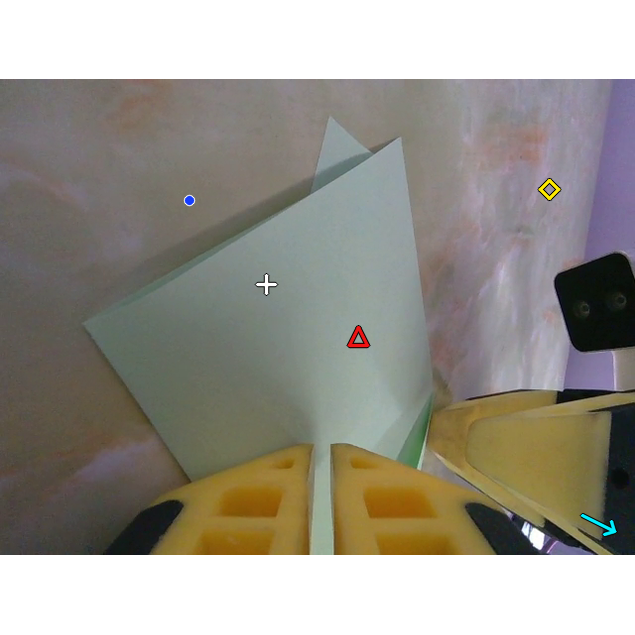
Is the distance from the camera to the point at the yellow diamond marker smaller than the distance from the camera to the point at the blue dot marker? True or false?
false
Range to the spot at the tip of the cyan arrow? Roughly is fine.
11 centimetres
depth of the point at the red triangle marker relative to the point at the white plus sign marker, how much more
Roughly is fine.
3 centimetres
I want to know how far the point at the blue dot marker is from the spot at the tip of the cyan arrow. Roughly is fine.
14 centimetres
